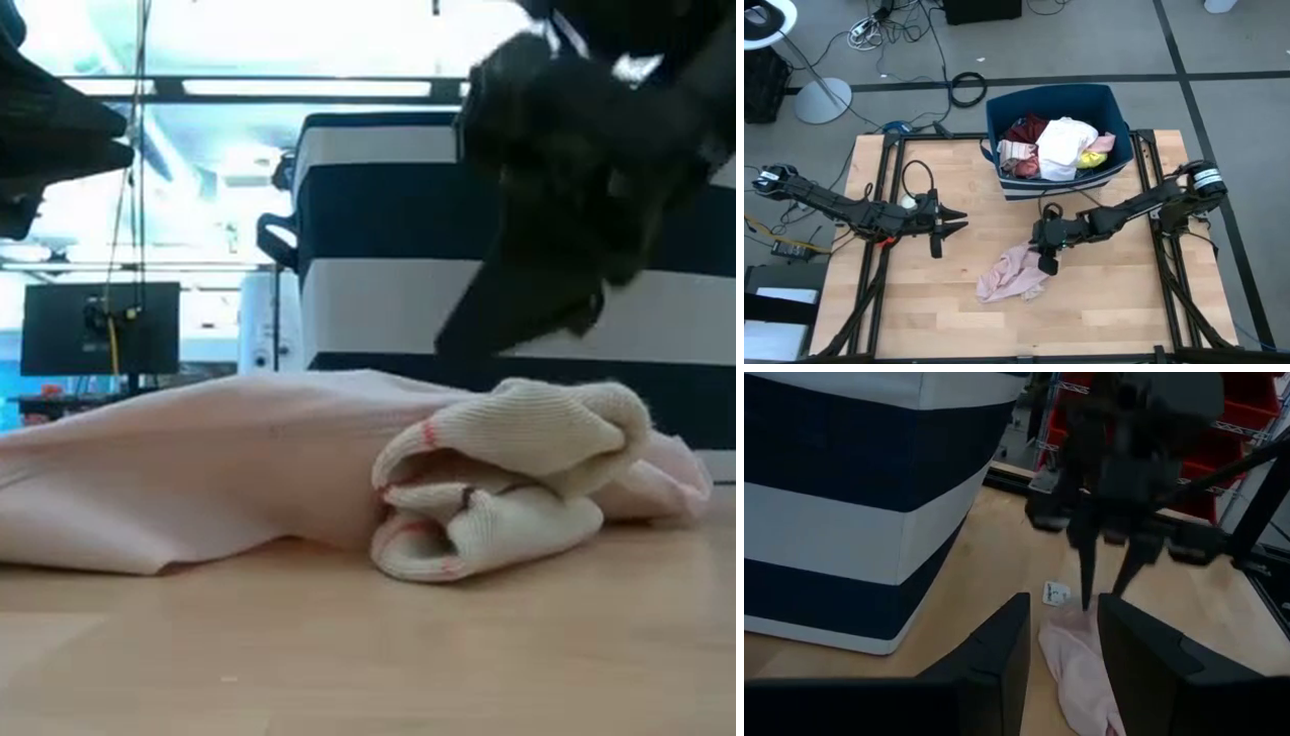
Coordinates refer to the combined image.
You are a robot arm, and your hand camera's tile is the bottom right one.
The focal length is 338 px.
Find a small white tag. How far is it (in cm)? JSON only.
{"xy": [1056, 593], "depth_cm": 44.3}
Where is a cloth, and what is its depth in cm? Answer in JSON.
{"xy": [1080, 664], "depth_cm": 34.4}
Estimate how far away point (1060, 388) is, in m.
1.919
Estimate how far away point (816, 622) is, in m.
0.275
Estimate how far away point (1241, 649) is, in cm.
42.5
